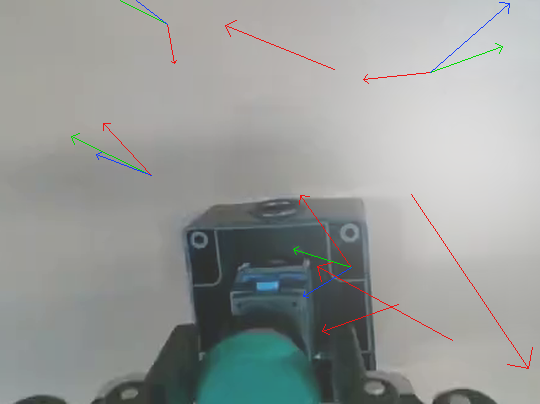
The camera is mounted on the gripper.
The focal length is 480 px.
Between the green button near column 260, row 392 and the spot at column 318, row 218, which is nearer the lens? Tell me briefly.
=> The green button near column 260, row 392.
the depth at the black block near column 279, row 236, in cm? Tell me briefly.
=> Maybe 18.0cm.
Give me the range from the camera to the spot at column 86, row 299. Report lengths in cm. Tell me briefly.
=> It's about 24.1cm away.
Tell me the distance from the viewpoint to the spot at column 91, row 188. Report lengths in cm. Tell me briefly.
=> It's about 22.7cm away.
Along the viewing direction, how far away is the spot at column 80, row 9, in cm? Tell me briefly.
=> 20.8cm.
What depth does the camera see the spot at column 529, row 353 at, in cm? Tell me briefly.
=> Approximately 20.8cm.
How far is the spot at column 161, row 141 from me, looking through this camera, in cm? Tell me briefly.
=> Maybe 21.6cm.
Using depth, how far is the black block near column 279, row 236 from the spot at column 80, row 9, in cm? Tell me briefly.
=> That's roughly 13.4cm.
